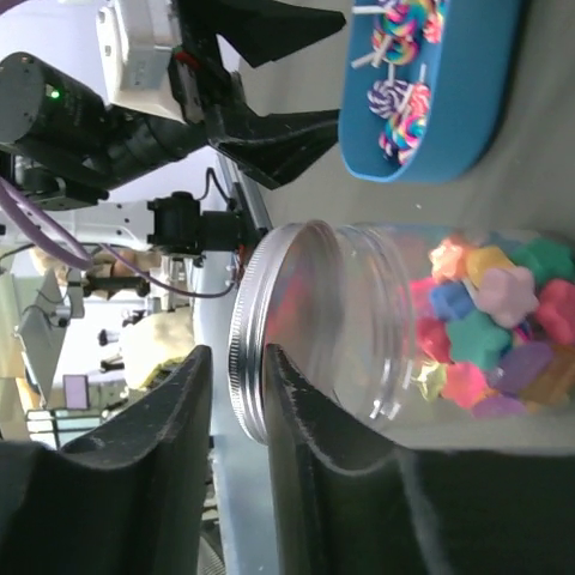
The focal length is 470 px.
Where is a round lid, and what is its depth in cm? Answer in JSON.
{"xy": [288, 300], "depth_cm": 14.9}
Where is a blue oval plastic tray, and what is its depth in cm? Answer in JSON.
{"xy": [466, 74], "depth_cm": 20.9}
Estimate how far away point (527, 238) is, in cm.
19.6
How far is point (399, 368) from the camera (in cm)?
16.8
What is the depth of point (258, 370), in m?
0.142
